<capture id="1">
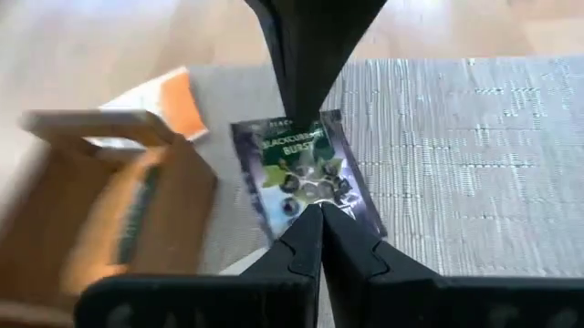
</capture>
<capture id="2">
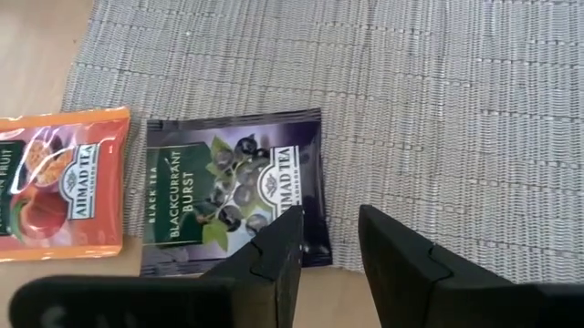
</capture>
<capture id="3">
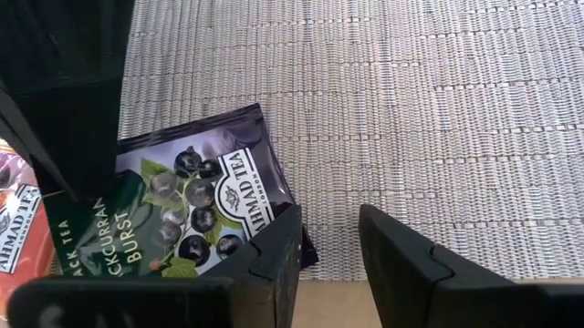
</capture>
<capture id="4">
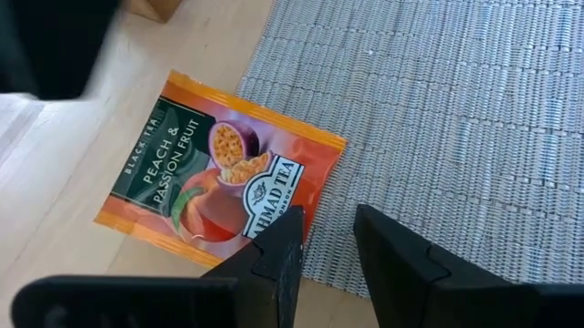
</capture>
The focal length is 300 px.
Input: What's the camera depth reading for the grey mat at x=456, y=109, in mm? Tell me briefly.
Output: From where the picture was taken, the grey mat at x=456, y=109 is about 110 mm away.
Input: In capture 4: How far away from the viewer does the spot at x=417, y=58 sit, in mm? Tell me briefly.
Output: The spot at x=417, y=58 is at a depth of 119 mm.
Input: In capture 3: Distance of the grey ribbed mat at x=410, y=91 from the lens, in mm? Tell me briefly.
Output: The z-distance from the camera to the grey ribbed mat at x=410, y=91 is 121 mm.
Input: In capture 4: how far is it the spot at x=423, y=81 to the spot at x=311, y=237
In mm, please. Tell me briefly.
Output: The estimated distance from the spot at x=311, y=237 to the spot at x=423, y=81 is 74 mm.
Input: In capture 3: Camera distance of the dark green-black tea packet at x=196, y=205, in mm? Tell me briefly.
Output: In camera coordinates, the dark green-black tea packet at x=196, y=205 has a depth of 109 mm.
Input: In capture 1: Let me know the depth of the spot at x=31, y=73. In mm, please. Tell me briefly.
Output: The distance between the lens and the spot at x=31, y=73 is 268 mm.
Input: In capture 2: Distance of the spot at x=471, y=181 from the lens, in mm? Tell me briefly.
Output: Looking through the camera, the spot at x=471, y=181 is about 125 mm away.
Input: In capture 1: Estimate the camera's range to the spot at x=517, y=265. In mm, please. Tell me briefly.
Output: In camera coordinates, the spot at x=517, y=265 has a depth of 142 mm.
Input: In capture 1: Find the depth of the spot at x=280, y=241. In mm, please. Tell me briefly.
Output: Relative to the camera, the spot at x=280, y=241 sits at a depth of 75 mm.
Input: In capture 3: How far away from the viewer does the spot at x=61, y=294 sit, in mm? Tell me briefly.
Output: Measured from the camera, the spot at x=61, y=294 is 35 mm away.
